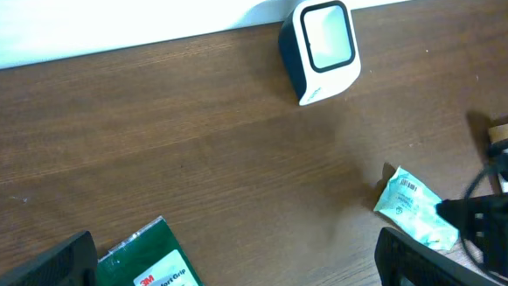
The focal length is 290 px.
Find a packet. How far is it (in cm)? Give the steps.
Pixel: (407, 202)
Endpoints: (386, 188), (457, 237)
Span in pixels = sqrt((457 - 386)^2 + (237 - 188)^2) = 86 px
Physical span: about 12.3 cm
Depth = focal length * physical span / span in pixels = 290 * 12.3 / 86 = 41.5 cm
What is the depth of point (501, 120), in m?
0.50
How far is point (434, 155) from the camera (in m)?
0.46
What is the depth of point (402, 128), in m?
0.46
